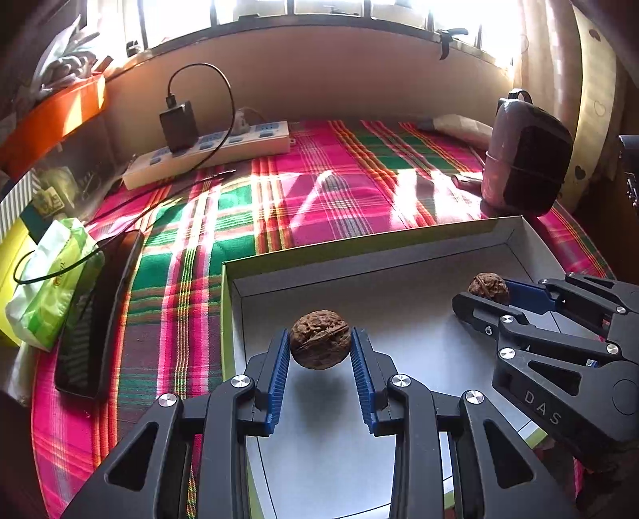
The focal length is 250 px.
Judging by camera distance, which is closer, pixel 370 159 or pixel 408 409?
pixel 408 409

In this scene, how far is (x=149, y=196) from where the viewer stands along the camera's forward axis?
250mm

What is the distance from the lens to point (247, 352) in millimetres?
131

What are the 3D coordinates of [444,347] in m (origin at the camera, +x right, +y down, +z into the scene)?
(0.076, 0.046, 0.131)

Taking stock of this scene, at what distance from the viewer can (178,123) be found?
244 mm

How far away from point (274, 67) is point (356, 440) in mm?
504

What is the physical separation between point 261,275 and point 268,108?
1.260 ft

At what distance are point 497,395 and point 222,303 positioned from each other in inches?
6.64

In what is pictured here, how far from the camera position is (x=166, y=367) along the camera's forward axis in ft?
0.409

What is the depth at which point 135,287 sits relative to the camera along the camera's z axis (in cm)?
16.1

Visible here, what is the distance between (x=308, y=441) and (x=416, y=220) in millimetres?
190

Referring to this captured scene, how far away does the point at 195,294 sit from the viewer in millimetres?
158

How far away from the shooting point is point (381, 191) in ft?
0.762

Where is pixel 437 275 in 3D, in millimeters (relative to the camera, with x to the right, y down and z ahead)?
(85, 3, 164)

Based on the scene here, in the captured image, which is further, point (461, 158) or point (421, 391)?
point (461, 158)

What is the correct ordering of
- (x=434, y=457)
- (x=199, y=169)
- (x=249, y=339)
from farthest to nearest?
(x=199, y=169) > (x=249, y=339) > (x=434, y=457)

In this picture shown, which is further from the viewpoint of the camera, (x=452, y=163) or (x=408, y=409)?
(x=452, y=163)

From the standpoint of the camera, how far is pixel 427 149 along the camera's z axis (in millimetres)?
319

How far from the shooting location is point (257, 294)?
0.156m

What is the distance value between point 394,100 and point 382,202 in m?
0.338

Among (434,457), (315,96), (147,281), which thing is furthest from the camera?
(315,96)

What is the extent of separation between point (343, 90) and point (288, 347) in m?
0.460

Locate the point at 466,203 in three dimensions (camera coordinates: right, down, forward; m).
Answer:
(0.159, -0.074, 0.226)
